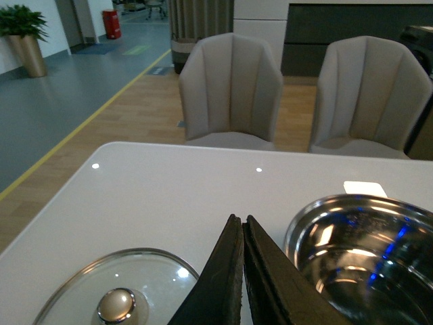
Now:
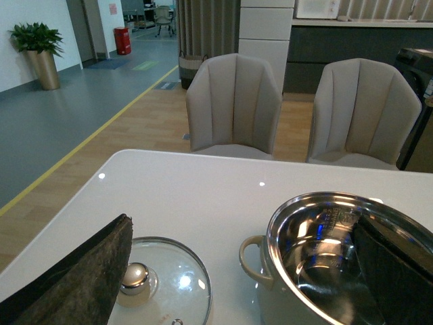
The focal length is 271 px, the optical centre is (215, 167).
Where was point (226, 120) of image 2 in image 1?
[222, 106]
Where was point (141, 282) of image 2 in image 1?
[128, 314]
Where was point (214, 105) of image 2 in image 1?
[209, 91]
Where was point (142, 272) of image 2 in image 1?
[128, 300]
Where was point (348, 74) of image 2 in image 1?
[353, 54]
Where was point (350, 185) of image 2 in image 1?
[365, 178]
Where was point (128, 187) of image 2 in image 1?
[114, 185]
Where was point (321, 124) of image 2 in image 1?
[324, 109]
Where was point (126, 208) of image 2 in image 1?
[113, 209]
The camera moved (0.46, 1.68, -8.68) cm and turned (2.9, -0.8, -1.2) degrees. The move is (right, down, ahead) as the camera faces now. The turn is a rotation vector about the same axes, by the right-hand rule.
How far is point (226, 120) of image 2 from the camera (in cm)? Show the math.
In image 1: (222, 106)
Lens distortion: small
With the camera's turn undone = (222, 106) rotated by (-2.9, 0.8, 1.2) degrees = (227, 120)
Shift in x = 227 − 226 = 1 px, too small to triangulate
Depth by eye ≈ 150.2 cm
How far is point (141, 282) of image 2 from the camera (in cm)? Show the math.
In image 1: (128, 314)
Lens distortion: small
With the camera's turn undone = (128, 314) rotated by (-2.9, 0.8, 1.2) degrees = (126, 330)
Shift in y = 330 − 282 = 48 px
Pixels from centre = 330 − 167 = 163 px
Depth = (focal length × move down − pixels from centre × move ahead) / shift = (271 × 1.68 − 163 × (-8.68)) / 48 = (455.28 − (-1414.84)) / 48 = 1870.12 / 48 = 39.0 cm
